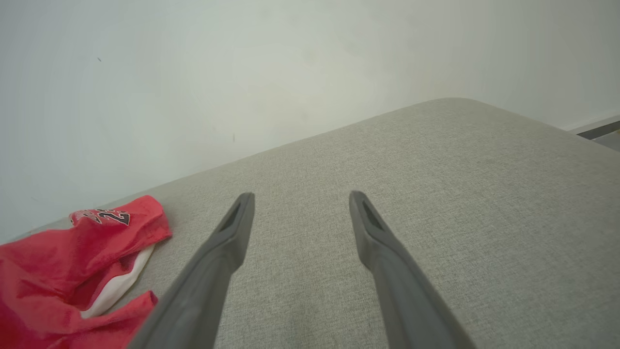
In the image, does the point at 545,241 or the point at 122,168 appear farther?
the point at 122,168

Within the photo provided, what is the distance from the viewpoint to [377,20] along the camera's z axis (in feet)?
1.605

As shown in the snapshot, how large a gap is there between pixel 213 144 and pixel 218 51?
210mm

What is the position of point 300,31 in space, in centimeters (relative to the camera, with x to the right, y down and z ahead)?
(-2.4, -34.1, 48.8)

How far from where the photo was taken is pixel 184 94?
20.75 inches

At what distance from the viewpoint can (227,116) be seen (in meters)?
0.562

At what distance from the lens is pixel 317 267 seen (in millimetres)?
193

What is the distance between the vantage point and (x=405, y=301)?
63mm

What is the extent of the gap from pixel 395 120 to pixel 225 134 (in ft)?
1.325

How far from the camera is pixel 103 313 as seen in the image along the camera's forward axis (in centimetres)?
20.7

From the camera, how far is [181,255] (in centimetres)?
24.4

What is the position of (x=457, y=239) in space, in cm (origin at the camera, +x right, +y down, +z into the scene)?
(11.3, 3.5, 18.1)

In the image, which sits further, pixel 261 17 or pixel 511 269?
pixel 261 17

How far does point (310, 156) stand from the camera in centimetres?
35.4

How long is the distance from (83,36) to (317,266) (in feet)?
2.151

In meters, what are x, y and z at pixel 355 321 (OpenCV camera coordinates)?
(0.029, 0.085, 0.155)

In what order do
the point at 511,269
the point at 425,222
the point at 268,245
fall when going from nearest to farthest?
the point at 511,269 < the point at 425,222 < the point at 268,245

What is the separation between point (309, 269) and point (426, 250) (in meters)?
0.093

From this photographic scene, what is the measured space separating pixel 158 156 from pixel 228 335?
575 mm

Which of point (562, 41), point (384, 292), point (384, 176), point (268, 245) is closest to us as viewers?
point (384, 292)

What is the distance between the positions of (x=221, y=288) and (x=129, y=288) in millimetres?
226

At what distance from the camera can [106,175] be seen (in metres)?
0.603

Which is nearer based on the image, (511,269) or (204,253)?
(204,253)
